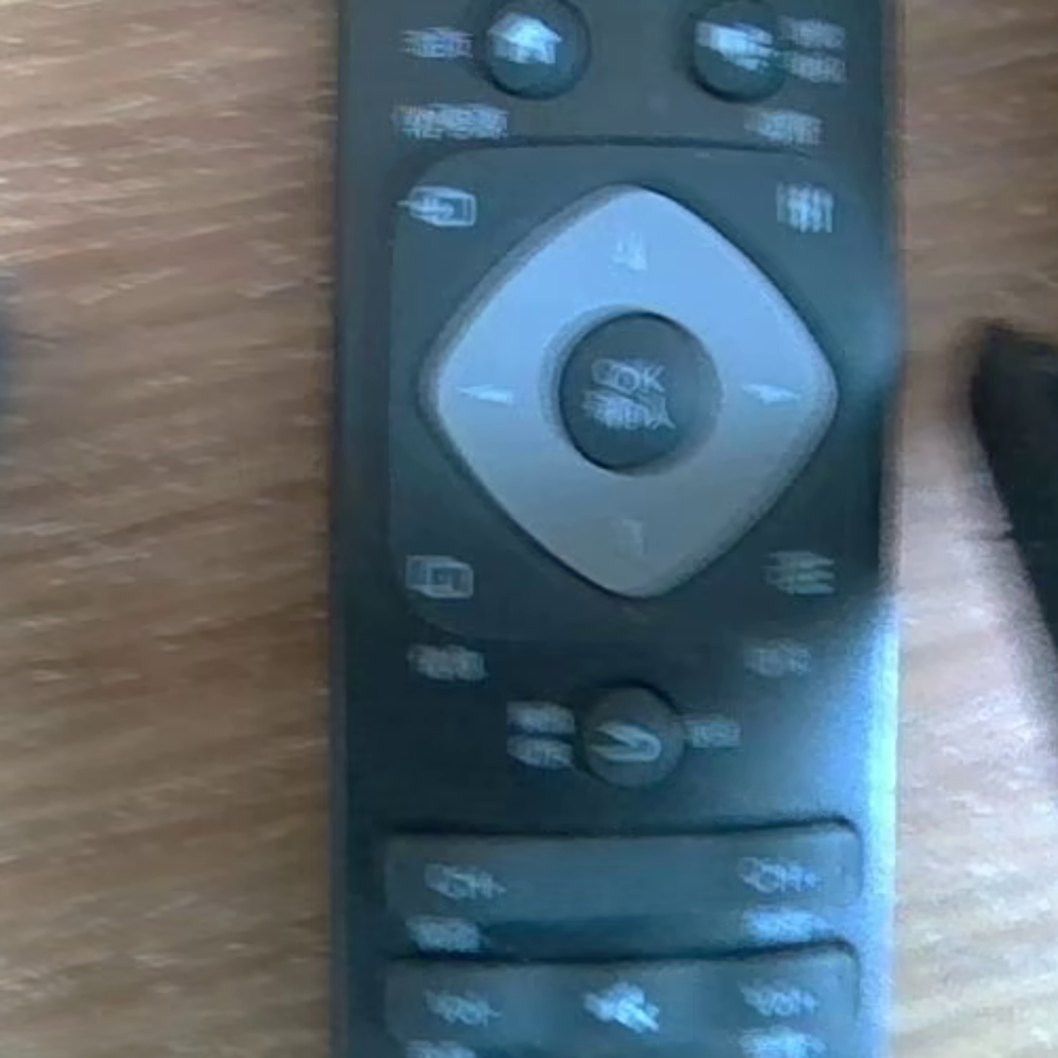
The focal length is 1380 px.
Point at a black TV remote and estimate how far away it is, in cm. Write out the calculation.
Pixel: (611, 142)
Edge pixels: (339, 357), (898, 363)
Apparent size = sqrt((898 - 339)**2 + (363 - 357)**2) = 559 px
Physical size ~ 4.8 cm
Depth = focal length * physical size / apparent size = 1380 * 4.8 / 559 = 11.8 cm
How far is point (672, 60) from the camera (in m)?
0.119
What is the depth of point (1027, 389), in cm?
11.4
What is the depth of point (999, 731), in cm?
14.9
